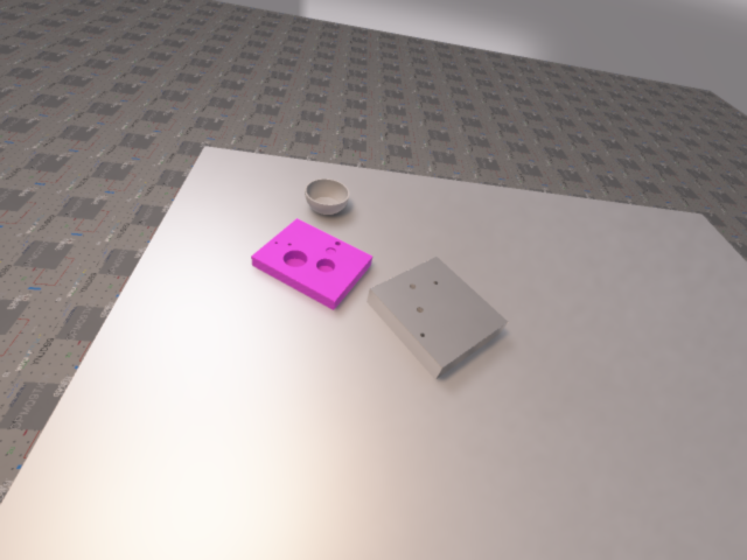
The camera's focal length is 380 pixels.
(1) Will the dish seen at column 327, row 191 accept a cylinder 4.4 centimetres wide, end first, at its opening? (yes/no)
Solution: Yes
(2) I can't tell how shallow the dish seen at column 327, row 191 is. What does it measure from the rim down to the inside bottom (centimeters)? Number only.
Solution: 3.0
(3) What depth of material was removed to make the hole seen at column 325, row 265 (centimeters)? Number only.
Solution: 1.6
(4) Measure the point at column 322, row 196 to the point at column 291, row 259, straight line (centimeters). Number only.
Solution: 17.0
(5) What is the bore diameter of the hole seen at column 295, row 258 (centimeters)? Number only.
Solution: 3.5
